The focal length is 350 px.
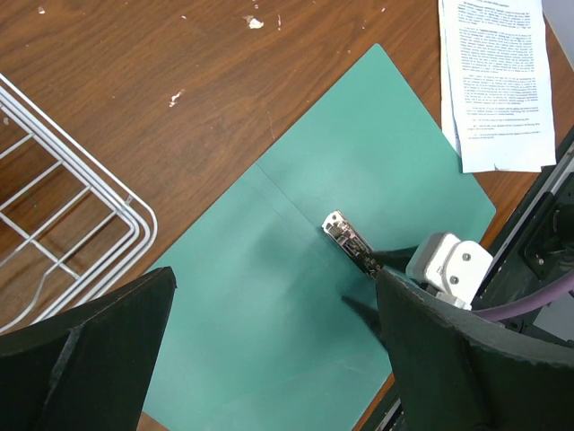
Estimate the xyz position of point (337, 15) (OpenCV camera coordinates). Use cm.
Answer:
(5.5, -24.8, 42.5)

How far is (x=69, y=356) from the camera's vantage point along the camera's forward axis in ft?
0.255

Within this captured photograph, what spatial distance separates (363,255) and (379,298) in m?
0.289

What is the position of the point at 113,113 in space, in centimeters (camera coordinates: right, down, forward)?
(-16.9, -9.9, 32.7)

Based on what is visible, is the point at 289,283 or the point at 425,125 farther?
the point at 425,125

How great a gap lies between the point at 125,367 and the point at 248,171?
0.290m

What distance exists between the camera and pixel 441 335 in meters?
0.086

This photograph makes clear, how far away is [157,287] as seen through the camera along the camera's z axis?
12.9 centimetres

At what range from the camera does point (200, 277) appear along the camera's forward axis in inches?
13.99

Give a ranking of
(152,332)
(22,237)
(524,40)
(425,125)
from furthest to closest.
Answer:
(524,40), (425,125), (22,237), (152,332)

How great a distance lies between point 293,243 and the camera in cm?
39.6

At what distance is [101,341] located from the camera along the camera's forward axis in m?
0.091

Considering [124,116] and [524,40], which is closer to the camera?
[124,116]

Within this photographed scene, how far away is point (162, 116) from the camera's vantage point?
0.345 meters

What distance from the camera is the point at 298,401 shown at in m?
0.395

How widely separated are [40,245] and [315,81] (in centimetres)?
32.7

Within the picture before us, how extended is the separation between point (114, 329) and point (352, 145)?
14.72 inches

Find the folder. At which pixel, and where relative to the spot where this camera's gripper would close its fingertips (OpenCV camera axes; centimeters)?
(261, 341), offset (-2.6, 10.9, 23.1)
